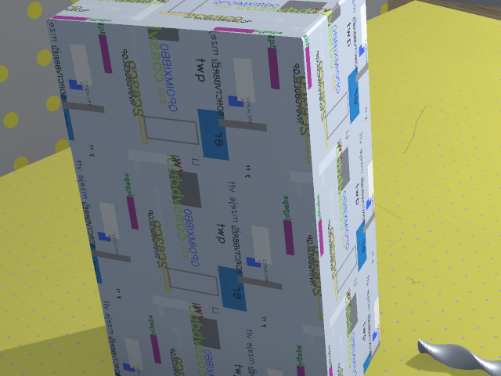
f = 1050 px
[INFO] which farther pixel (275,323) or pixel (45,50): pixel (45,50)
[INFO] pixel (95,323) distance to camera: 48.4 centimeters
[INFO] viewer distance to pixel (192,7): 36.4 centimeters
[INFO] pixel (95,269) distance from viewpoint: 41.7 centimeters
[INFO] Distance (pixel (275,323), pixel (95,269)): 7.7 centimeters
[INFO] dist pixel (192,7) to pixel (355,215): 10.0 centimeters
